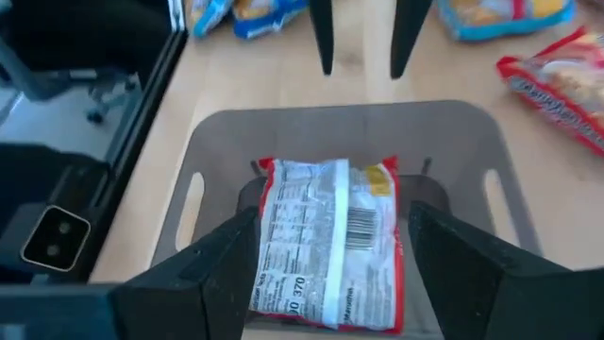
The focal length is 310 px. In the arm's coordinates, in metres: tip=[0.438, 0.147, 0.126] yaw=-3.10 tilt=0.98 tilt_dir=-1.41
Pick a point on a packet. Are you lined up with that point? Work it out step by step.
Packet: at (327, 283)
Where the gripper would land, going straight down: (347, 291)
Error right in the picture: about -0.011 m
Error up in the picture: about 0.005 m
Picture right, in the arm's axes = (cos(yaw), sin(yaw)) = (cos(-3.10), sin(-3.10)) = (-0.999, -0.042)
Picture up, in the arm's axes = (-sin(yaw), cos(yaw)) = (0.042, -0.999)
Move = error right * picture right + error up * picture up = -0.011 * (-0.999, -0.042) + 0.005 * (0.042, -0.999) = (0.011, -0.005) m
Target = tip + move = (0.438, 0.147) + (0.011, -0.005) = (0.449, 0.142) m
Distance to move = sqrt(0.011^2 + (-0.005)^2) = 0.012 m
Lined up (within 0.02 m)? 0.012 < 0.02, so yes
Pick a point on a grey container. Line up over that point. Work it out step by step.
Grey container: at (441, 135)
Where the gripper would land, going straight down: (347, 291)
Error right in the picture: about 0.076 m
Error up in the picture: about 0.104 m
Picture right, in the arm's axes = (cos(yaw), sin(yaw)) = (cos(-3.10), sin(-3.10)) = (-0.999, -0.042)
Picture up, in the arm's axes = (-sin(yaw), cos(yaw)) = (0.042, -0.999)
Move = error right * picture right + error up * picture up = 0.076 * (-0.999, -0.042) + 0.104 * (0.042, -0.999) = (-0.072, -0.107) m
Target = tip + move = (0.438, 0.147) + (-0.072, -0.107) = (0.366, 0.040) m
Distance to move = sqrt((-0.072)^2 + (-0.107)^2) = 0.129 m
Lined up before moving (within 0.02 m)? 0.129 >= 0.02, so no
